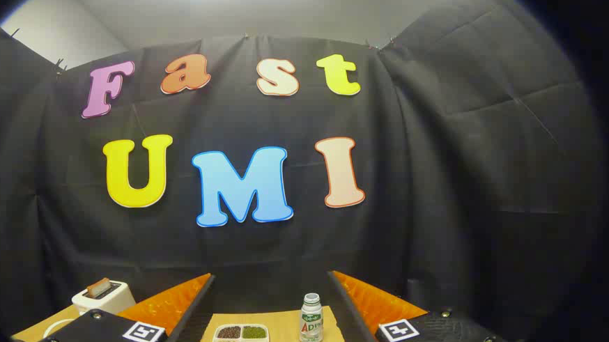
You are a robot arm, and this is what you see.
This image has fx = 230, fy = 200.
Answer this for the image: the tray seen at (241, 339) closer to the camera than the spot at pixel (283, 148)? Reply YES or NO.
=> YES
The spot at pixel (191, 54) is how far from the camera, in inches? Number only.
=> 29.4
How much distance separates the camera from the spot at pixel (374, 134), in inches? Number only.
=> 34.9
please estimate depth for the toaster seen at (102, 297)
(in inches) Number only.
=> 12.6
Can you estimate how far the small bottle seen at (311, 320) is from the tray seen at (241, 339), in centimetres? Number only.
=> 21.9
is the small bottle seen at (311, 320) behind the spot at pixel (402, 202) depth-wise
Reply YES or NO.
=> NO
